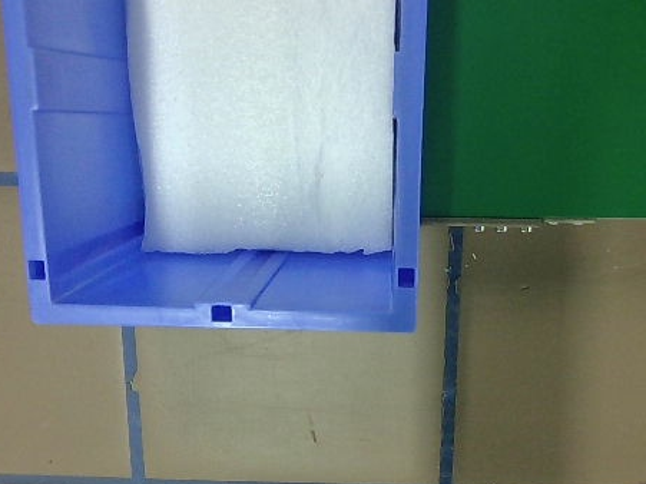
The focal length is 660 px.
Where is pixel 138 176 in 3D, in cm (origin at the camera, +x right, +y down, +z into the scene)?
(-12.2, -4.3, 45.2)

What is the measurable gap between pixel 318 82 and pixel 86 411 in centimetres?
30.8

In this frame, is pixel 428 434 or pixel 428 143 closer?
pixel 428 143

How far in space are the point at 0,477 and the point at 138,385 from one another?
0.141 m

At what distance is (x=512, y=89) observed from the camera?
37.7 centimetres

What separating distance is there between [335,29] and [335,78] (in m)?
0.029

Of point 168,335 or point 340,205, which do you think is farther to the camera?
point 168,335

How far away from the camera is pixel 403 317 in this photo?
1.112ft

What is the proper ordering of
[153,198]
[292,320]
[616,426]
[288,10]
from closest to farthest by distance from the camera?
[292,320] < [288,10] < [153,198] < [616,426]

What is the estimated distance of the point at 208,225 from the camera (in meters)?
0.449

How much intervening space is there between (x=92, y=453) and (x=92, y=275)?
0.665 feet

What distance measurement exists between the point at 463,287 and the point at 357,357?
9.4cm

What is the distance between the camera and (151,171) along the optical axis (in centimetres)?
44.5

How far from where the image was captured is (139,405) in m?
0.515

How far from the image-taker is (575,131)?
37.8 centimetres

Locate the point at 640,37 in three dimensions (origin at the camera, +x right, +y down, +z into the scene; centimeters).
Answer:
(17.9, -11.5, 36.6)

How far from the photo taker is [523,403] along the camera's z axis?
485 millimetres

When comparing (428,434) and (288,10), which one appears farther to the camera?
(428,434)

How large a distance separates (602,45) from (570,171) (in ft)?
0.236

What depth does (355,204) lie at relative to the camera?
1.433 ft

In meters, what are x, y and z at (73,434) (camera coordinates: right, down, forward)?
(-0.192, 0.149, 0.525)

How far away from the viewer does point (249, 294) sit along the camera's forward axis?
371mm

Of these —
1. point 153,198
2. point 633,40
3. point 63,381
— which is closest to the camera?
point 633,40
